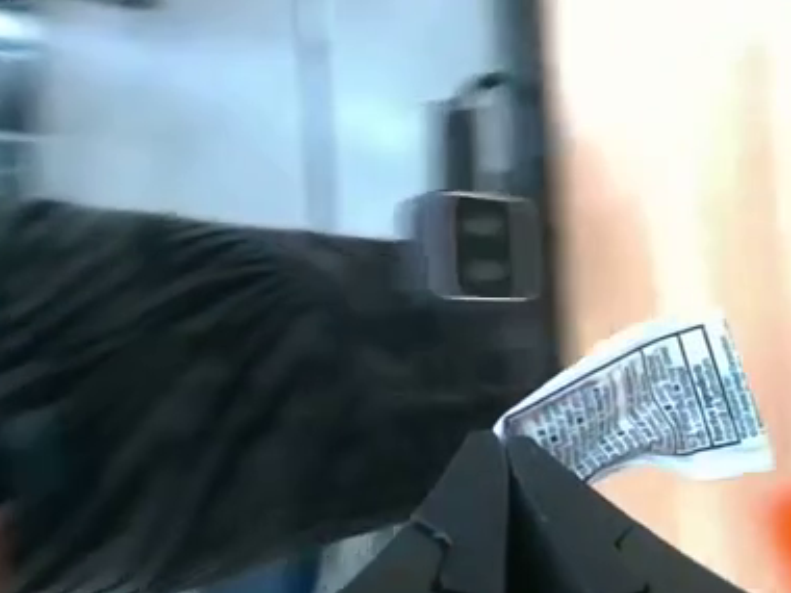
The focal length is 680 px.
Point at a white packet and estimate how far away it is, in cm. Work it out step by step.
Pixel: (648, 406)
Opposite edges: (622, 334), (635, 465)
Size in pixels = sqrt((635 - 622)**2 + (465 - 334)**2) = 132 px
Physical size ~ 2.3 cm
Distance = focal length * physical size / size in pixels = 680 * 2.3 / 132 = 11.8 cm
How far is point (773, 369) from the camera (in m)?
0.21
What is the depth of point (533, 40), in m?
0.29
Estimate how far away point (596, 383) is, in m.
0.12
